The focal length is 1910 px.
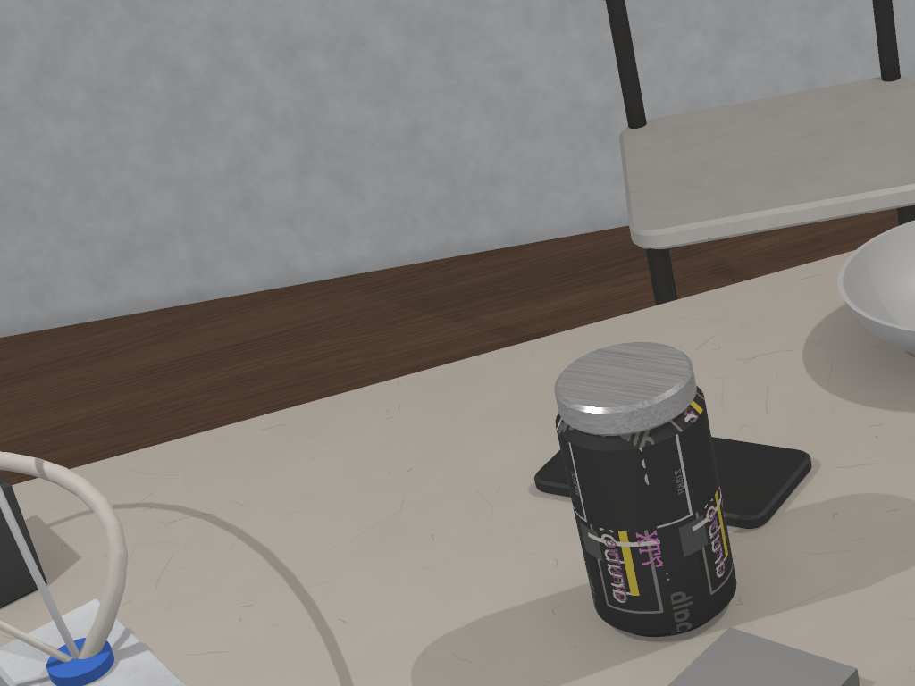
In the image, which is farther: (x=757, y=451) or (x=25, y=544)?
(x=757, y=451)

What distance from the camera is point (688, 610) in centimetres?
90.6

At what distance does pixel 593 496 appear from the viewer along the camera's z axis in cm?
88.6

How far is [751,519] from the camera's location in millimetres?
980

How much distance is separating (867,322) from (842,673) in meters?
0.283

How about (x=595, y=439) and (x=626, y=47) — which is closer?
(x=595, y=439)

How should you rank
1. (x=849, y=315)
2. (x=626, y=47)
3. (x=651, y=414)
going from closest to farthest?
(x=651, y=414)
(x=849, y=315)
(x=626, y=47)

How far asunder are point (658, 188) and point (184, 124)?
128.3cm

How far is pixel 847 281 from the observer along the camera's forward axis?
3.697ft

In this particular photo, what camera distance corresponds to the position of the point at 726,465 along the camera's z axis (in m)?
1.028

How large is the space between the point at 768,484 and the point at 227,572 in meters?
0.299

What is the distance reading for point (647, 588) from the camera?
0.899 m

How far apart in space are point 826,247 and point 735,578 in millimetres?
2571

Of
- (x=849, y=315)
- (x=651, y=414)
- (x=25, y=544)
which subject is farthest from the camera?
(x=849, y=315)

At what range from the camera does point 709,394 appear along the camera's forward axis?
3.665 ft

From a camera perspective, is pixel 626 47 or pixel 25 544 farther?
pixel 626 47

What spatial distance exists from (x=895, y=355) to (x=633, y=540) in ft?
0.970

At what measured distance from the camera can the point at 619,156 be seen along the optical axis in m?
3.638

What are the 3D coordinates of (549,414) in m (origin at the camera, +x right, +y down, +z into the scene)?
(0.055, 0.043, 1.135)

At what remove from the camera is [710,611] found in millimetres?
912

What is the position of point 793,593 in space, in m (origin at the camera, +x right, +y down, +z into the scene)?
(0.163, 0.121, 0.928)

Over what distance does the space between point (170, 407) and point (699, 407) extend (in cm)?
261.1

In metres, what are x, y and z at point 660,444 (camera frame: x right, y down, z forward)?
(0.092, 0.046, 0.866)
